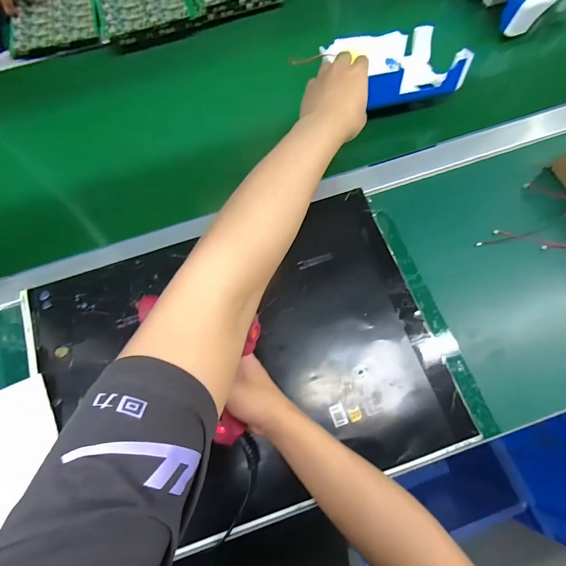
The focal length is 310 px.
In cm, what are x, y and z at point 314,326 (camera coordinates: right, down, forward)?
(4.0, 5.8, 40.2)

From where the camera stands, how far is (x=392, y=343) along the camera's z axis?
0.399 meters

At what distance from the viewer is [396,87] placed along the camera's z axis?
472mm

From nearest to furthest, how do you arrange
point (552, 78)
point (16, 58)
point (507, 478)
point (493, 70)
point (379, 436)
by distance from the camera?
point (379, 436) < point (16, 58) < point (493, 70) < point (507, 478) < point (552, 78)

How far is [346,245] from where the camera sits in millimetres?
442

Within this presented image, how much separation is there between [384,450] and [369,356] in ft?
0.354

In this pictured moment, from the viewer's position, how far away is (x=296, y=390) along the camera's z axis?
1.214ft

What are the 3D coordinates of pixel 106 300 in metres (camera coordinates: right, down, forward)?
(-0.245, 0.025, 0.414)

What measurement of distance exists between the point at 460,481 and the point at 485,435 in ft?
2.483

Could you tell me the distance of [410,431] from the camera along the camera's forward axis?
0.363 meters

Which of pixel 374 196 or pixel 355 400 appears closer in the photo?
pixel 355 400

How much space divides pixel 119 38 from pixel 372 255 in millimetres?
561

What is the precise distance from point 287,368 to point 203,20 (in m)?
0.624

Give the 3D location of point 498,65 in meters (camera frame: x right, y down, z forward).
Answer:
(0.396, -0.399, 0.626)

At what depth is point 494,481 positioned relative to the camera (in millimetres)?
803

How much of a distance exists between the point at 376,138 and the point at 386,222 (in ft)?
0.657

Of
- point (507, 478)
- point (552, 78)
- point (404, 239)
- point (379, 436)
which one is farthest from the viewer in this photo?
point (552, 78)

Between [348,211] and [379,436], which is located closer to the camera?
[379,436]

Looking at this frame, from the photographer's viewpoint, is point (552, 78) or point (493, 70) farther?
point (552, 78)

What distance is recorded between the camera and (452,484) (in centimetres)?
93.6

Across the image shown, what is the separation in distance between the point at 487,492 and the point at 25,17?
146.7 cm

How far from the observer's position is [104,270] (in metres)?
0.414

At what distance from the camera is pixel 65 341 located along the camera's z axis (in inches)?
14.96
